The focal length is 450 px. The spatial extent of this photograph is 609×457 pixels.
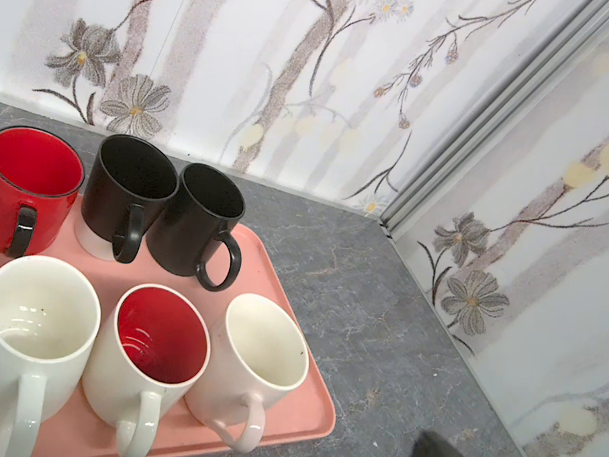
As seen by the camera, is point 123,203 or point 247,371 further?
point 123,203

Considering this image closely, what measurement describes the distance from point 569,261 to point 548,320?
0.298 feet

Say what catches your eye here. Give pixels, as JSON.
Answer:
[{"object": "pink tray", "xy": [295, 402]}]

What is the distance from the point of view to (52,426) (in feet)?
1.045

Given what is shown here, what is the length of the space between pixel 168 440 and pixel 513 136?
77.3cm

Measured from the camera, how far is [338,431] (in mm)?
524

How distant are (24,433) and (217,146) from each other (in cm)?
55.5

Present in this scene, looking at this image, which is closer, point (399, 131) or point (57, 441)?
point (57, 441)

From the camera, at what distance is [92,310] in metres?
0.307

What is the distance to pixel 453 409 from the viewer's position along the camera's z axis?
69.5cm

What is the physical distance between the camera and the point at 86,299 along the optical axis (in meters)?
0.313

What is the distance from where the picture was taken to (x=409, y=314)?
2.594 feet

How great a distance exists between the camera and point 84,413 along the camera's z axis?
0.342 meters

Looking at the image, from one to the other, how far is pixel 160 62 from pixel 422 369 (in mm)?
549

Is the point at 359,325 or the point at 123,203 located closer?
the point at 123,203

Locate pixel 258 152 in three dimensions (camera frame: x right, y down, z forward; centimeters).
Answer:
(-8.5, -12.5, 78.9)

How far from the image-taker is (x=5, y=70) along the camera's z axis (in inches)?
19.97

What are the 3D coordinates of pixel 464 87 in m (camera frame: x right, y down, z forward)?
(0.268, -0.238, 0.885)
